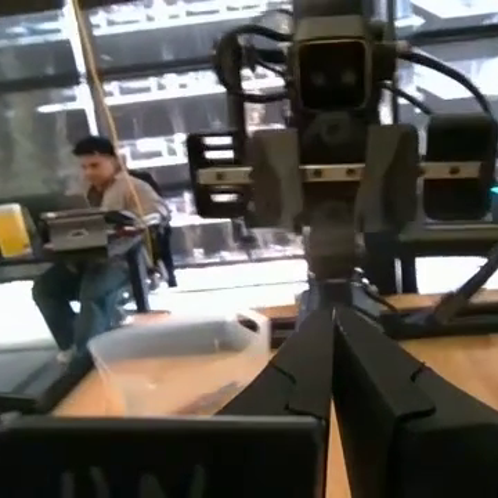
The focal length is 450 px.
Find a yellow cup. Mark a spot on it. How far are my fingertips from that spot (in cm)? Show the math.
Where the fingertips would meet: at (333, 331), depth ≈ 11.0 cm
Yellow cup: at (6, 213), depth ≈ 185.6 cm
Forward = object depth - fingertip depth = 185.6 - 11.0 = 174.6 cm
Right of the fingertips ≈ -120.4 cm
Down from the fingertips ≈ -18.4 cm
Straight-line distance = √(forward² + right² + down²) = √(174.6² + (-120.4)² + (-18.4)²) = 212.9 cm
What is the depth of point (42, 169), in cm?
317.4
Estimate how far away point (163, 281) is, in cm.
277.6
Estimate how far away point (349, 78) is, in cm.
26.4
